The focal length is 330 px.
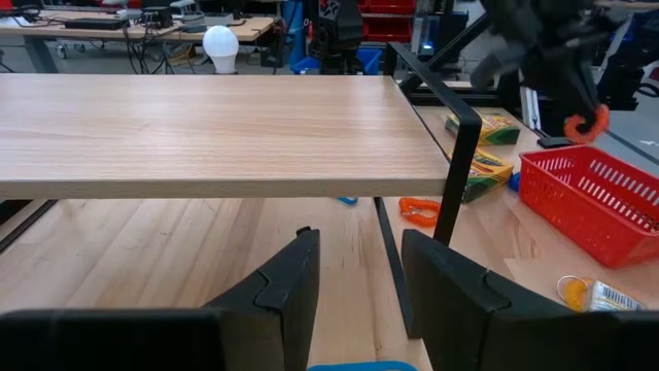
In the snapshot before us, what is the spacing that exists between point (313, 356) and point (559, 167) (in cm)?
38.0

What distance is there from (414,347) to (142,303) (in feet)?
0.745

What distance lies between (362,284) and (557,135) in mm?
644

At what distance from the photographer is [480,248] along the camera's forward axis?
34.3 centimetres

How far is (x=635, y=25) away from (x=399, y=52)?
65.1 cm

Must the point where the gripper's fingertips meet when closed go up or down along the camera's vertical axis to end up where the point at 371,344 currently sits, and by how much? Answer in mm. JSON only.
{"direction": "down", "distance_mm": 100}

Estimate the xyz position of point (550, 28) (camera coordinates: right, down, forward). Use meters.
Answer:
(0.226, -0.165, 0.341)

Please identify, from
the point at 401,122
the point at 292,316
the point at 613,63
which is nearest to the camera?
the point at 292,316

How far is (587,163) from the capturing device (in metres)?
0.419

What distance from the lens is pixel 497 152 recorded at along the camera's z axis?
1.724ft

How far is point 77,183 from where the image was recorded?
17.2 cm

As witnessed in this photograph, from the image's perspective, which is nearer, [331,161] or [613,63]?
[331,161]

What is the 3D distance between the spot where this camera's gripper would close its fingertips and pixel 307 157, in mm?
97

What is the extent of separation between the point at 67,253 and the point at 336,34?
51.2 centimetres

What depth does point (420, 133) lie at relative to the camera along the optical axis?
22.6 cm

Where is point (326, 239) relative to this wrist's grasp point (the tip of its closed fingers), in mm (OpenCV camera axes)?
(-16, 35, 243)

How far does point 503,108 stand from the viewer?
68.5cm

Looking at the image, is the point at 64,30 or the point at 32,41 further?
the point at 32,41

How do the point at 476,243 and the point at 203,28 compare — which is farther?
the point at 203,28

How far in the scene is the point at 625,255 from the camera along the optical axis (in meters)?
0.300

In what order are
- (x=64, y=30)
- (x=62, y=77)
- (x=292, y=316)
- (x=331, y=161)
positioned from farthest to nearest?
(x=64, y=30) → (x=62, y=77) → (x=331, y=161) → (x=292, y=316)

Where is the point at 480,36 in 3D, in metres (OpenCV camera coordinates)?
(0.285, -0.292, 0.637)

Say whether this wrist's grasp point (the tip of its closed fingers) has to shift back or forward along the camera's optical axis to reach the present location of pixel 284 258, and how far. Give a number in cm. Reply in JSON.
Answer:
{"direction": "back", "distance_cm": 2.7}

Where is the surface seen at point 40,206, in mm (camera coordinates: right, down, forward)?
(-345, 22, 390)

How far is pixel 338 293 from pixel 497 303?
24.6cm

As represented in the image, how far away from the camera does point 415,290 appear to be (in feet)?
0.300

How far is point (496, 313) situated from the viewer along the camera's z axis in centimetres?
5.7
